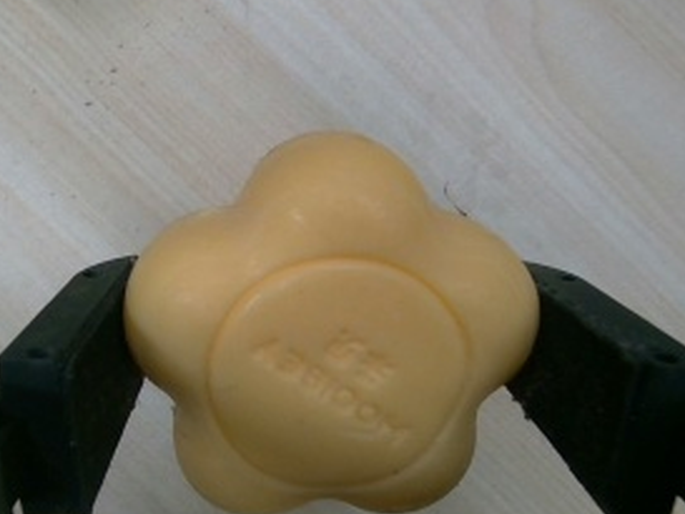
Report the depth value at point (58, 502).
Somewhere near 65 millimeters.
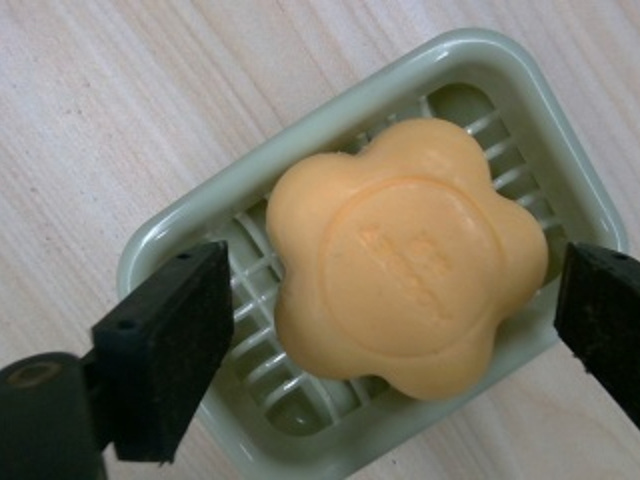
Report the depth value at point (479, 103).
Somewhere near 119 millimeters.
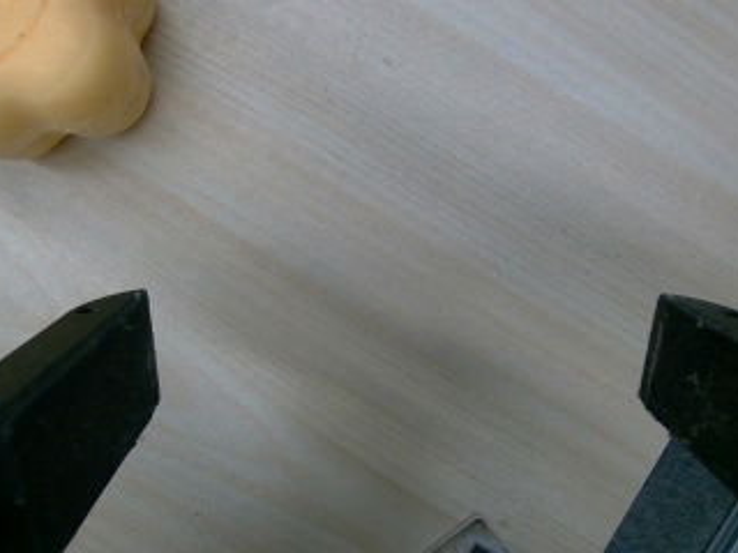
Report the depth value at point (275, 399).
Somewhere near 142 millimeters.
